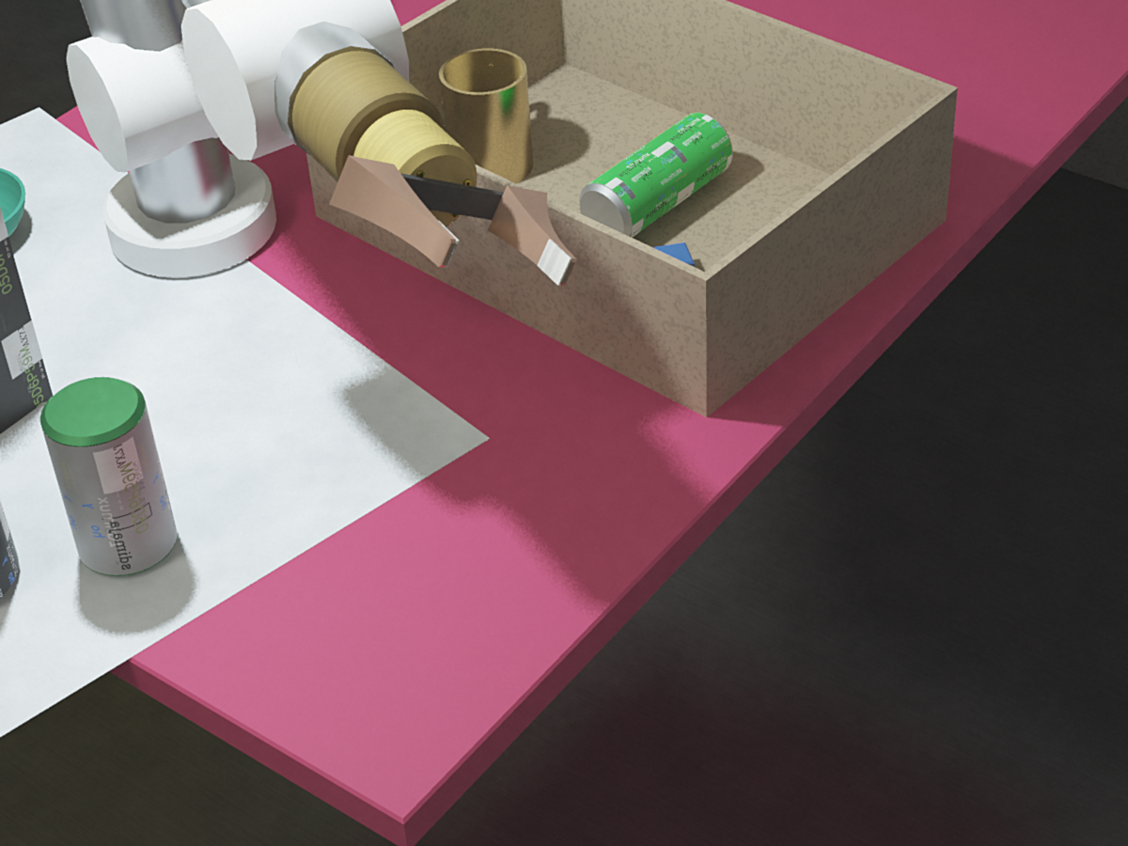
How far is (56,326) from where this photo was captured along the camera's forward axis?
5.045ft

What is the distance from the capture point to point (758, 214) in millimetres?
1598

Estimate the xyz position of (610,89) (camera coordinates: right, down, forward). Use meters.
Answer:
(0.040, -0.287, 1.748)

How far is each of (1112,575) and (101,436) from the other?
4.259ft

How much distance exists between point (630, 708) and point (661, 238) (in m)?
0.67

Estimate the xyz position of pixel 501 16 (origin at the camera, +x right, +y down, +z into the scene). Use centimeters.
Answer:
(-5.2, -34.0, 169.4)

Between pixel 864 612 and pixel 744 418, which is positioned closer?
pixel 744 418

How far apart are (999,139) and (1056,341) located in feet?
2.88

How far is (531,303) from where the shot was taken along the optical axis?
1.49 meters

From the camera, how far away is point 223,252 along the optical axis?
156.7 cm

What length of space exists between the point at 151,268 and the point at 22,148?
243 millimetres

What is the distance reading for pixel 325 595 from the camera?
130.9 centimetres

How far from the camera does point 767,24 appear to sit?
1.59m

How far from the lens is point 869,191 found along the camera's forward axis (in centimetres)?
146.8

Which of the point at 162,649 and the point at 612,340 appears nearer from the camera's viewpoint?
the point at 162,649

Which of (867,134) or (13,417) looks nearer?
(13,417)

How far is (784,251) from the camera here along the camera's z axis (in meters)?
1.41

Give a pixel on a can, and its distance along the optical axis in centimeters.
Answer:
[658, 175], 156.4 centimeters
